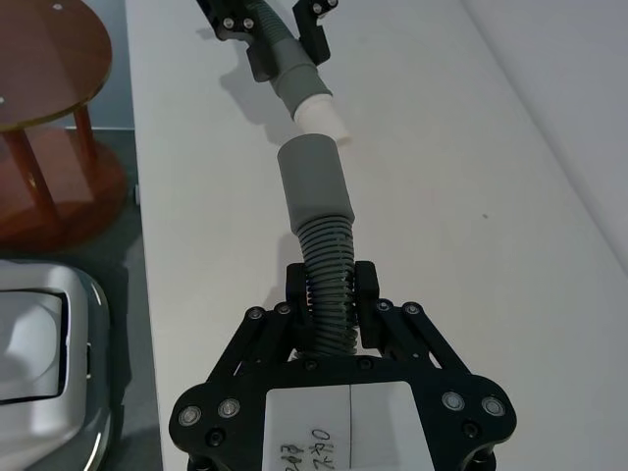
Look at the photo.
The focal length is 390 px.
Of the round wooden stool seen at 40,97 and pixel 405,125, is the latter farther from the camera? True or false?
false
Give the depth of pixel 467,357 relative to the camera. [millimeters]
Depth: 310 mm.
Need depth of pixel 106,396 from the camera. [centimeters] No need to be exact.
86 cm from the camera.
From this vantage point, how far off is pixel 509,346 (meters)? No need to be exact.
Estimated at 0.32 m.
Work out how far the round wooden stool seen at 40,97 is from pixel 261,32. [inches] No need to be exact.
26 in or so.
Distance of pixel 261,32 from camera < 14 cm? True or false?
false
